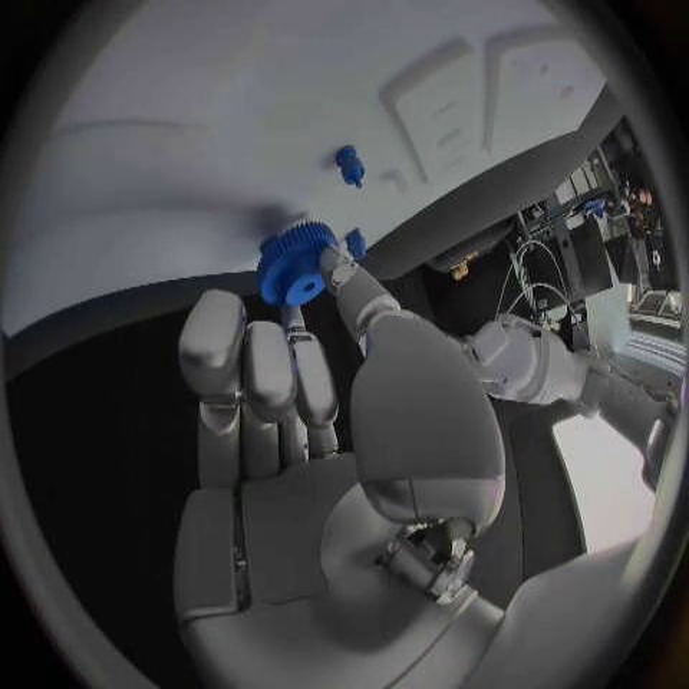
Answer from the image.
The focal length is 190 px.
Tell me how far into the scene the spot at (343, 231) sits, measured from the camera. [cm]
Around 19.2 cm.

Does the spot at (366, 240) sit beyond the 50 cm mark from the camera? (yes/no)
no

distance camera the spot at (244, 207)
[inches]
It's roughly 4.0 in from the lens.

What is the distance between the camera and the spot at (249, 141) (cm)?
6.6 cm from the camera.

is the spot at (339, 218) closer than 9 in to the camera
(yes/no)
yes

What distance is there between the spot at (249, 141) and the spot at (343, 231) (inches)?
I get 5.4 in.

